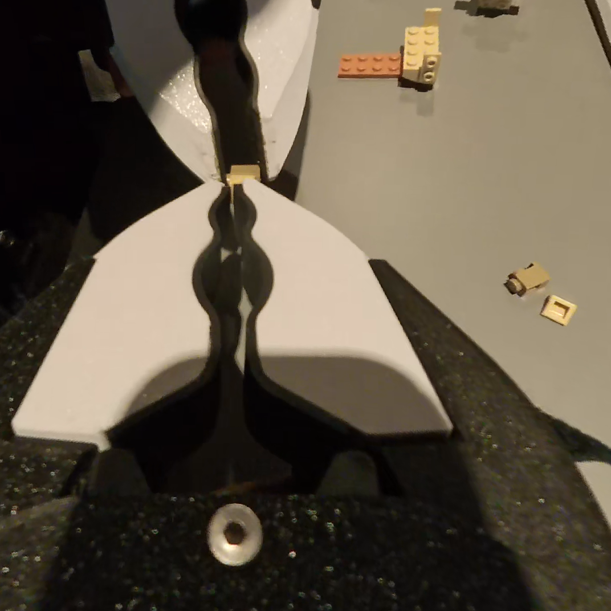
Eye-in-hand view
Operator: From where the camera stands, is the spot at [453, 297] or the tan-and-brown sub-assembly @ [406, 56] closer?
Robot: the spot at [453, 297]
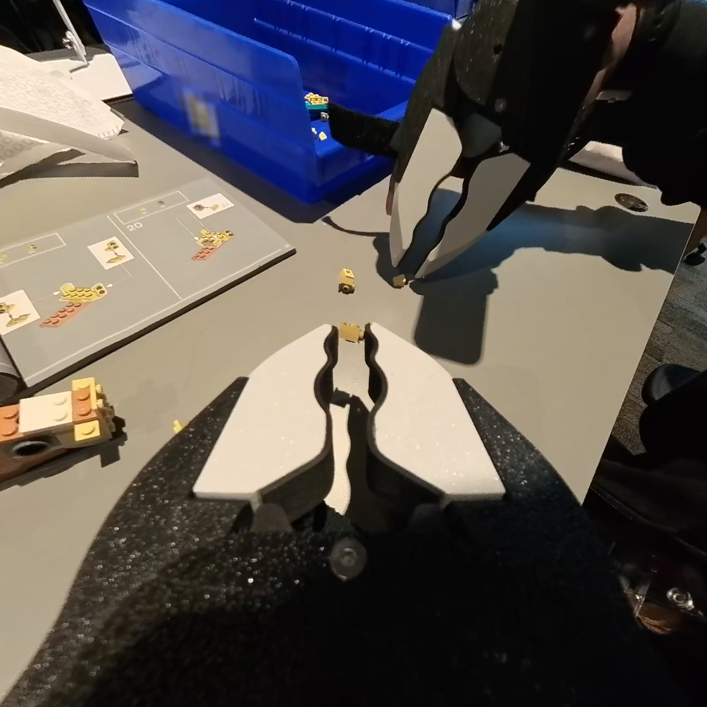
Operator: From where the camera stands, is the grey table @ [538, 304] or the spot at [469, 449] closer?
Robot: the spot at [469, 449]
